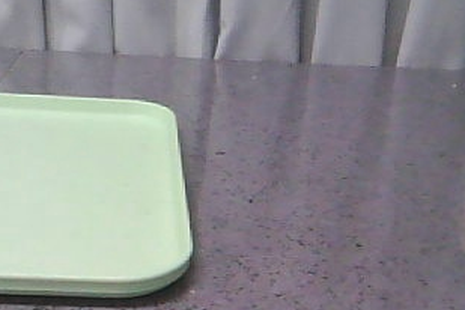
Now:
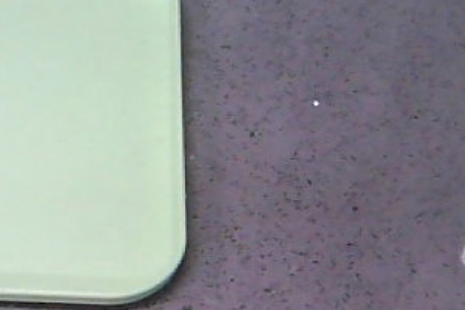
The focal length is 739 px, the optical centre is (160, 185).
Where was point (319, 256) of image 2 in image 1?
[328, 274]
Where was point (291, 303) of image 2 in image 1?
[303, 303]
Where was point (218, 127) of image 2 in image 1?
[218, 196]
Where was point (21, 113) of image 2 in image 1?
[30, 185]
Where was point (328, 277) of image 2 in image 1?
[339, 287]
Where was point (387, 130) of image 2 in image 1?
[380, 199]
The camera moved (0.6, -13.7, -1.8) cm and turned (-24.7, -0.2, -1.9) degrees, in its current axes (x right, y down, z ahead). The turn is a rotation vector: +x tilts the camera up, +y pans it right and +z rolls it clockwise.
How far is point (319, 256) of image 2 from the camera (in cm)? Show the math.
Match in image 1: (328, 274)
Lens distortion: small
Corrected for the turn = (328, 274) rotated by (24.7, 0.2, 1.9) degrees = (340, -47)
Shift in y = -47 − 256 = -303 px
Pixels from centre = -47 − 185 = -232 px
Depth = (focal length × move down − pixels from centre × move ahead) ÷ shift = (739 × (-13.7) − (-232) × (-1.8)) ÷ (-303) = (-10124.3 − 417.6) ÷ (-303) = -10541.9 ÷ (-303) = 34.8 cm
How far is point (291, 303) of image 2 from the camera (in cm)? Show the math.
Match in image 1: (303, 303)
Lens distortion: small
Corrected for the turn = (303, 303) rotated by (24.7, 0.2, 1.9) degrees = (311, -17)
Shift in y = -17 − 303 = -320 px
Pixels from centre = -17 − 185 = -202 px
Depth = (focal length × move down − pixels from centre × move ahead) ÷ shift = (739 × (-13.7) − (-202) × (-1.8)) ÷ (-320) = (-10124.3 − 363.6) ÷ (-320) = -10487.9 ÷ (-320) = 32.8 cm
